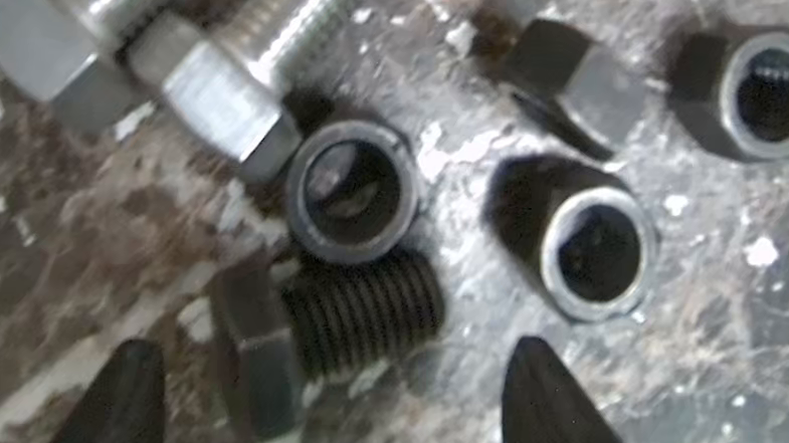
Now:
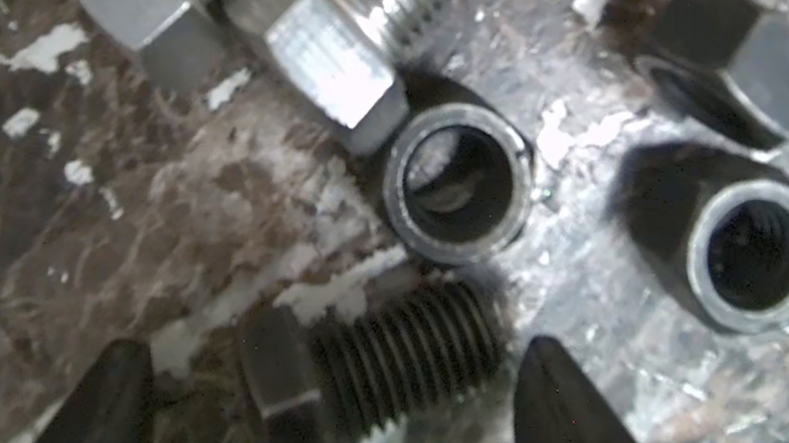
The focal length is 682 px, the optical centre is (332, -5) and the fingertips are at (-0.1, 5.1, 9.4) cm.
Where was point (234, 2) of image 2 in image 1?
[137, 52]
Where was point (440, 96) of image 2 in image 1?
[333, 118]
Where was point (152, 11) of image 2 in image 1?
[60, 65]
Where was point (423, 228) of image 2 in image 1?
[326, 235]
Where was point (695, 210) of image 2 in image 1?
[547, 216]
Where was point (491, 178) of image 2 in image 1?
[383, 188]
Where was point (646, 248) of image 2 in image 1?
[513, 251]
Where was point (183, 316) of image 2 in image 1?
[93, 333]
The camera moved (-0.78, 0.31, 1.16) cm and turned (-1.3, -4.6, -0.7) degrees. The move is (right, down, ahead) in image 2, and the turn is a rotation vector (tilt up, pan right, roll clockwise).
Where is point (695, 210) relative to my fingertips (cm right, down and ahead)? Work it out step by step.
Same point in image 1: (547, 216)
Lens distortion: small
Without the rotation = (547, 216) rotated by (1.3, 4.6, 0.7) degrees = (604, 208)
Shift in x = 604 - 695 = -91 px
Pixels from centre = 604 - 332 = 272 px
Depth = (focal length * move right - pixels from centre * move ahead) / shift = (682 * (-0.78) - 272 * 1.16) / (-91) = (-531.96 - 315.52) / (-91) = -847.48 / (-91) = 9.3 cm
Right of the camera = (x - centre x) * depth / focal length = (695 - 332) * 9.3 / 682 = 5.0 cm
Down from the camera = (y - centre y) * depth / focal length = (210 - (-5)) * 9.3 / 682 = 2.9 cm
Offset = (right, down, depth) - fingertips = (5.0, 2.9, 9.3) - (-0.1, 5.1, 9.4) = (5.1, -2.2, -0.1) cm
If I closed now, would that point be between the fingertips? no
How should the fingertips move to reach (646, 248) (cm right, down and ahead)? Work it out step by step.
Same point in image 1: (513, 251)
Lens distortion: small
Without the rotation = (513, 251) rotated by (1.3, 4.6, 0.7) degrees = (568, 242)
Shift in x = 568 - 646 = -78 px
Pixels from centre = 568 - 332 = 236 px
Depth = (focal length * move right - pixels from centre * move ahead) / shift = (682 * (-0.78) - 236 * 1.16) / (-78) = (-531.96 - 273.76) / (-78) = -805.72 / (-78) = 10.3 cm
Right of the camera: about 4.8 cm
Down from the camera: about 3.6 cm
Offset = (right, down, depth) - fingertips = (4.8, 3.6, 10.3) - (-0.1, 5.1, 9.4) = (4.9, -1.5, 0.9) cm
If I closed now, would that point be between the fingertips? maybe
